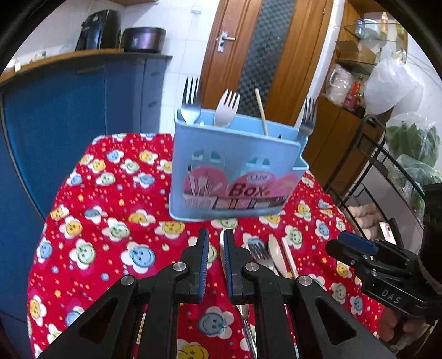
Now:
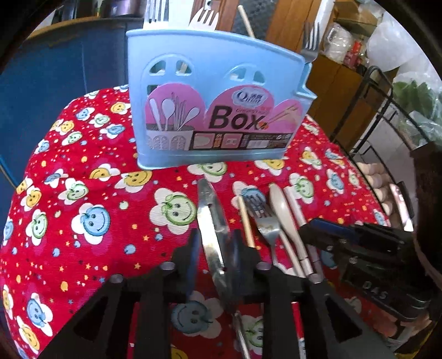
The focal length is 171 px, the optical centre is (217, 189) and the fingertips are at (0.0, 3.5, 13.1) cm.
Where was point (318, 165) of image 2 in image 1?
[308, 217]
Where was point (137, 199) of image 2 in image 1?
[175, 243]
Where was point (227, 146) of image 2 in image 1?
[240, 207]
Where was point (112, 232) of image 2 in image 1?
[156, 266]
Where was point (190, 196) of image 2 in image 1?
[213, 243]
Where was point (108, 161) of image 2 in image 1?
[144, 207]
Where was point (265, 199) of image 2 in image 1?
[264, 246]
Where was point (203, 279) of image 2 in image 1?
[220, 298]
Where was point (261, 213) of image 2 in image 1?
[261, 256]
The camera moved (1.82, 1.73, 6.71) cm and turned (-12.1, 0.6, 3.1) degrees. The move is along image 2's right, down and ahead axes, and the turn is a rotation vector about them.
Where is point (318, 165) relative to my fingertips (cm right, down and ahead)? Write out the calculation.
Same point in image 1: (308, 217)
Lens distortion: noticeable, but triangulation still works here
Corrected for the turn = (308, 217) rotated by (12.1, -0.6, -3.1) degrees = (305, 176)
Parallax in x = 305 - 318 = -13 px
Pixels from centre = 305 - 217 = 88 px
Depth = (focal length × move right - pixels from centre × move ahead) / parallax = (171 × 1.82 - 88 × 6.71) / (-13) = (311.22 - 590.48) / (-13) = -279.26 / (-13) = 21.5 cm
Right of the camera ≈ 14.5 cm
Down from the camera ≈ -3.5 cm
Offset = (right, down, depth) - fingertips = (14.5, -3.5, 21.5) - (0.0, 3.5, 13.1) = (14.5, -7.0, 8.4) cm
Would the fingertips close on that exact spot? no
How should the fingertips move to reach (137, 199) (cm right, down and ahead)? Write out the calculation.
Same point in image 1: (175, 243)
Lens distortion: too large to triangulate
Estimated depth ≈ 13.3 cm
Right of the camera ≈ -6.8 cm
Down from the camera ≈ 0.8 cm
Offset = (right, down, depth) - fingertips = (-6.8, 0.8, 13.3) - (0.0, 3.5, 13.1) = (-6.8, -2.7, 0.2) cm
Would the fingertips close on that exact spot? no
